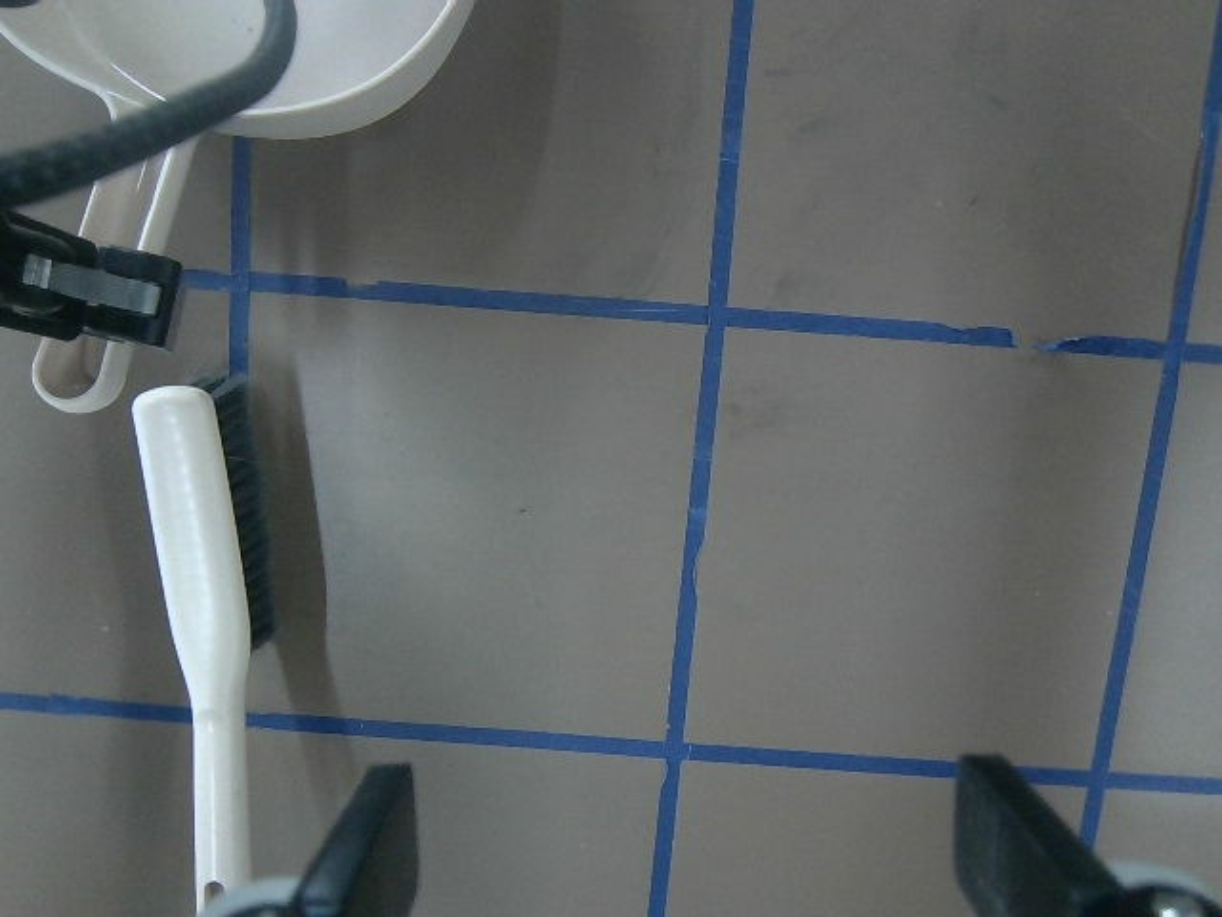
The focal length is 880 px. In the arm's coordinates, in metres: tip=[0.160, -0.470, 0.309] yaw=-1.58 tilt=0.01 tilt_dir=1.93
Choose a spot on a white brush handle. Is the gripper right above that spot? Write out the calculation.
White brush handle: at (176, 415)
Spot straight below the gripper: (646, 511)
Offset right in the picture ~ -0.217 m
Offset up in the picture ~ 0.057 m
Picture right, in the arm's axes = (cos(yaw), sin(yaw)) = (cos(-1.58), sin(-1.58)) = (-0.009, -1.000)
Picture up, in the arm's axes = (-sin(yaw), cos(yaw)) = (1.000, -0.009)
Move = offset right * picture right + offset up * picture up = -0.217 * (-0.009, -1.000) + 0.057 * (1.000, -0.009) = (0.059, 0.216) m
Target = tip + move = (0.160, -0.470) + (0.059, 0.216) = (0.219, -0.254) m
Length of the move = sqrt(0.059**2 + 0.216**2) = 0.224 m
Lined up (within 0.02 m)? 0.224 >= 0.02, so no
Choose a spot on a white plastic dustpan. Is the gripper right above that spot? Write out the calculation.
White plastic dustpan: at (367, 56)
Spot straight below the gripper: (646, 511)
Offset right in the picture ~ -0.134 m
Offset up in the picture ~ 0.230 m
Picture right, in the arm's axes = (cos(yaw), sin(yaw)) = (cos(-1.58), sin(-1.58)) = (-0.009, -1.000)
Picture up, in the arm's axes = (-sin(yaw), cos(yaw)) = (1.000, -0.009)
Move = offset right * picture right + offset up * picture up = -0.134 * (-0.009, -1.000) + 0.230 * (1.000, -0.009) = (0.231, 0.132) m
Target = tip + move = (0.160, -0.470) + (0.231, 0.132) = (0.391, -0.338) m
Length of the move = sqrt(0.231**2 + 0.132**2) = 0.266 m
Lined up (within 0.02 m)? 0.266 >= 0.02, so no
